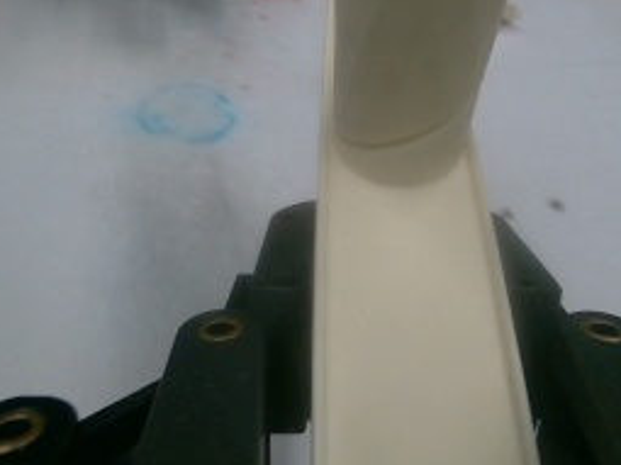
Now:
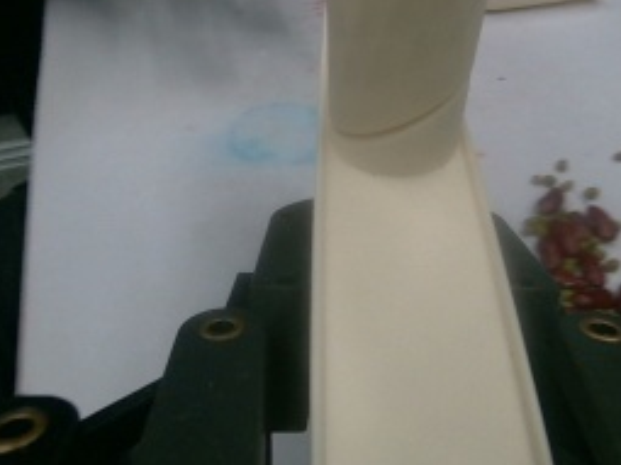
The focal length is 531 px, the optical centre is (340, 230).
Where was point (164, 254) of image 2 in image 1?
[59, 205]
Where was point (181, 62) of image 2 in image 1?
[114, 30]
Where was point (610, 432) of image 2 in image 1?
on the gripper
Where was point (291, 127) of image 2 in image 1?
[195, 108]
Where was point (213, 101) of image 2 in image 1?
[133, 73]
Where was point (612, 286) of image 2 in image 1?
hidden
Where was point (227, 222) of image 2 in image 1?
[118, 185]
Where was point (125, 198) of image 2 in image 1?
[36, 152]
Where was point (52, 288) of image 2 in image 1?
out of view
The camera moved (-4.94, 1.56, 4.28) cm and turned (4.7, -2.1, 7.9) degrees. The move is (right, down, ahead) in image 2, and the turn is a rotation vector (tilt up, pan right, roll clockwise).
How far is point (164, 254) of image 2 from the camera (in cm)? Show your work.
In image 1: (59, 205)
Lens distortion: small
With the camera's turn undone = (59, 205) rotated by (-4.7, 2.1, -7.9) degrees = (85, 285)
Parallax in x = 85 - 164 = -79 px
Pixels from centre = 85 - 340 = -255 px
Depth = (focal length × move right - pixels from centre × move ahead) / parallax = (531 × (-4.94) - (-255) × 4.28) / (-79) = (-2623.14 - (-1091.4)) / (-79) = -1531.74 / (-79) = 19.4 cm
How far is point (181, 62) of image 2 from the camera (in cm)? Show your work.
In image 1: (114, 30)
Lens distortion: small
With the camera's turn undone = (114, 30) rotated by (-4.7, 2.1, -7.9) degrees = (120, 111)
Parallax in x = 120 - 181 = -61 px
Pixels from centre = 120 - 340 = -220 px
Depth = (focal length × move right - pixels from centre × move ahead) / parallax = (531 × (-4.94) - (-220) × 4.28) / (-61) = (-2623.14 - (-941.6)) / (-61) = -1681.54 / (-61) = 27.6 cm
